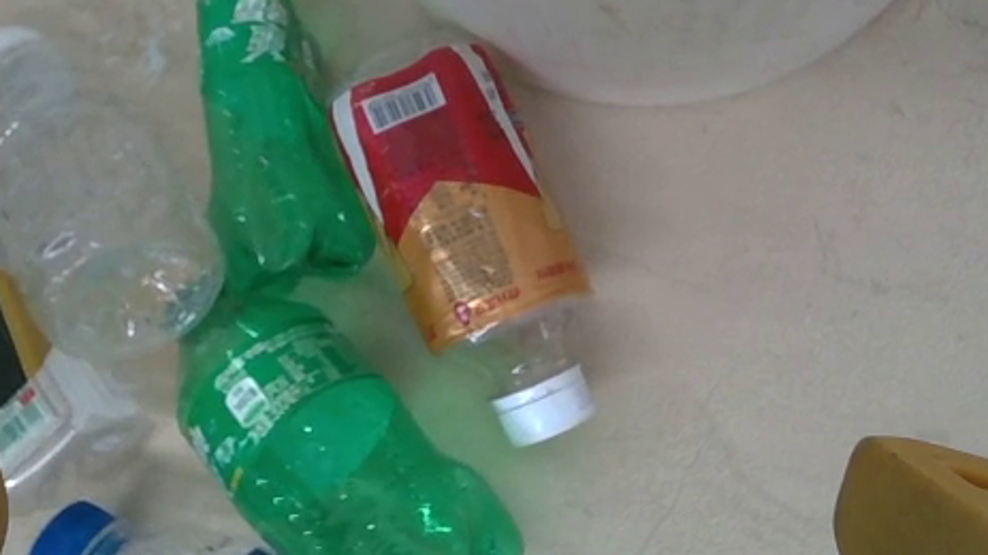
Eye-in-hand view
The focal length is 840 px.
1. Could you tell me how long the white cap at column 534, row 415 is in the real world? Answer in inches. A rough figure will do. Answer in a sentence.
Judging from the image, the white cap at column 534, row 415 is about 1 inch long.
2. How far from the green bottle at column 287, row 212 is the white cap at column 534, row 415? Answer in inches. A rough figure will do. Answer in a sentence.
The vector from the white cap at column 534, row 415 to the green bottle at column 287, row 212 has a length of 4 inches.
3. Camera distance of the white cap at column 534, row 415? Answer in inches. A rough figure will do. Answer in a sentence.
From the lens, the white cap at column 534, row 415 is about 10 inches away.
